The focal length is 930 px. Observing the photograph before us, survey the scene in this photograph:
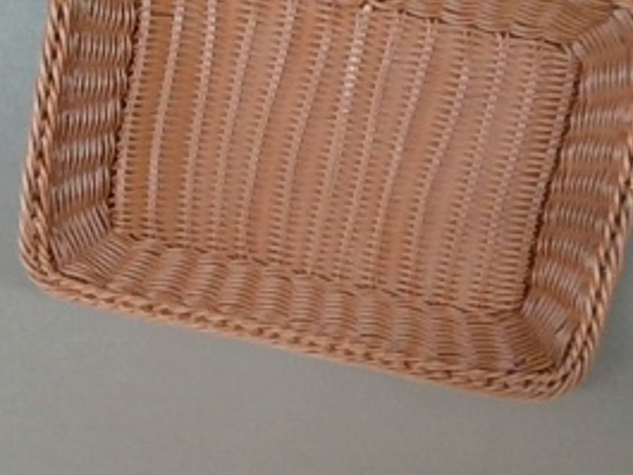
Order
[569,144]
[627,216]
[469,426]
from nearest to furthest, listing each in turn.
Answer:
1. [627,216]
2. [569,144]
3. [469,426]

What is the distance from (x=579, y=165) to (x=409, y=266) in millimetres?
122

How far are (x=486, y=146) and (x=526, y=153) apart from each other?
26 millimetres

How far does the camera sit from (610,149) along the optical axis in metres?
0.531

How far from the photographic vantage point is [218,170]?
59.0 cm

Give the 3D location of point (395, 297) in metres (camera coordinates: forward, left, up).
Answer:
(0.593, -0.051, -0.038)

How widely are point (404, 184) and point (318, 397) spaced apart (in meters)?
0.152

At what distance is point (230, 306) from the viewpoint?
0.557m

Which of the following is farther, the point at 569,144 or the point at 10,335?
the point at 10,335

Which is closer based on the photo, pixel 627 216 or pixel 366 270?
pixel 627 216

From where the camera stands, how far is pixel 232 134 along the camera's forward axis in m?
0.587

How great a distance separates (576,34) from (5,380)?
0.429 metres

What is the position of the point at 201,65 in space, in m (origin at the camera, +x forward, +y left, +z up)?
(0.582, 0.071, 0.107)

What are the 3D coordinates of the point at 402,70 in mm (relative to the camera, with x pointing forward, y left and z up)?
(575, -53, 103)

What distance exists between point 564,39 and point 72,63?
293 mm

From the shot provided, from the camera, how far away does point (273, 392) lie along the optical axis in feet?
2.012

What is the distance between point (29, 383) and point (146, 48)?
0.236m

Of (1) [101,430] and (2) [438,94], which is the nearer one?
(2) [438,94]

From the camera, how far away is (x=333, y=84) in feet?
1.899

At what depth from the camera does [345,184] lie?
58.7cm

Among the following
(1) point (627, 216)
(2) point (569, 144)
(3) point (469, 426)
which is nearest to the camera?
(1) point (627, 216)

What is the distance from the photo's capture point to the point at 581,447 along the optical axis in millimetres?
607

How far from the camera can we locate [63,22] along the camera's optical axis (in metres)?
0.526
